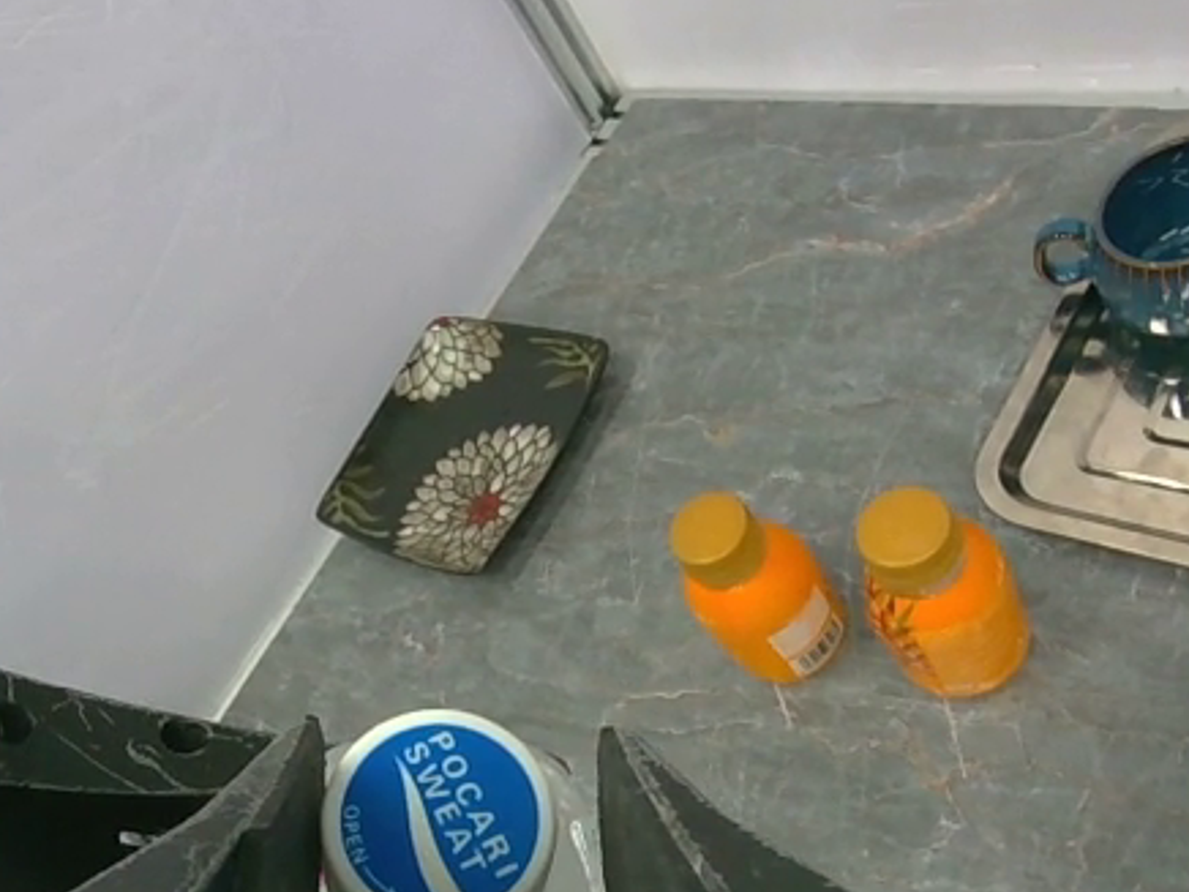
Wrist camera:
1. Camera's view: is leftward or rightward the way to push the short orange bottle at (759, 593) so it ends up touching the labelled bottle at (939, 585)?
Rightward.
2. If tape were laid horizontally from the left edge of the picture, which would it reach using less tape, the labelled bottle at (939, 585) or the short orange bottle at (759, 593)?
The short orange bottle.
